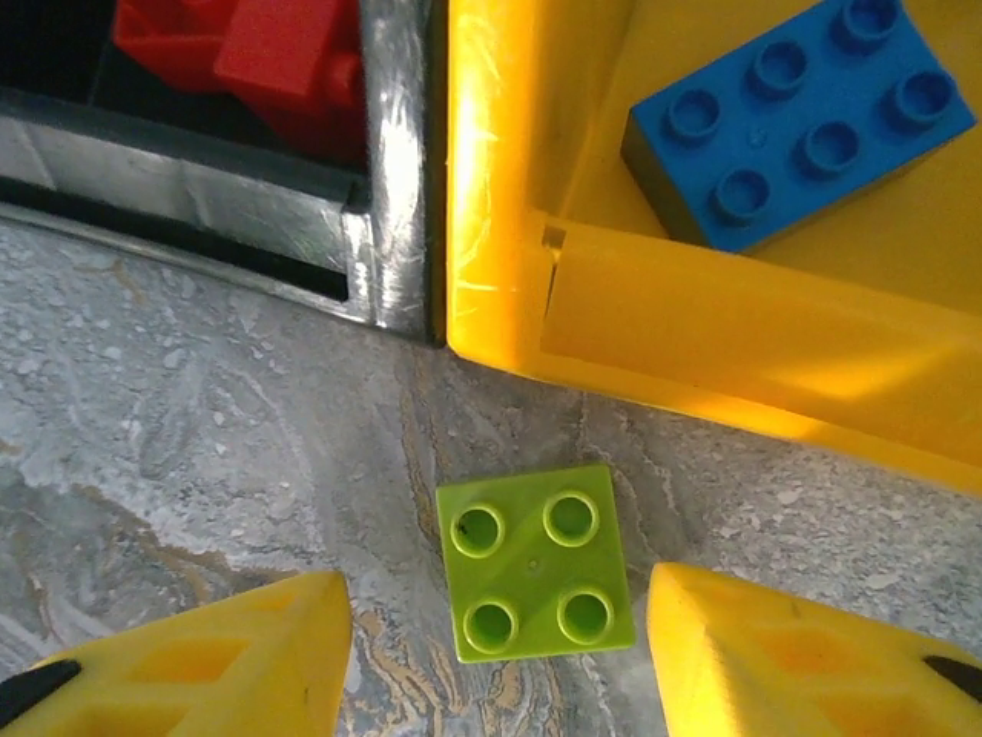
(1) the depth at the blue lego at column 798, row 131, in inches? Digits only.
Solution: 4.0
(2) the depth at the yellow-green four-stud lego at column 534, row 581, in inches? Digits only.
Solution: 4.1
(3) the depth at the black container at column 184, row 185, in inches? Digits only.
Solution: 3.8
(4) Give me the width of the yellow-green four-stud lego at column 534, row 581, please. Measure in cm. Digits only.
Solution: 3.1
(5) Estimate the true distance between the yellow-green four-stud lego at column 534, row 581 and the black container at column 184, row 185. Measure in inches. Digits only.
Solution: 3.4
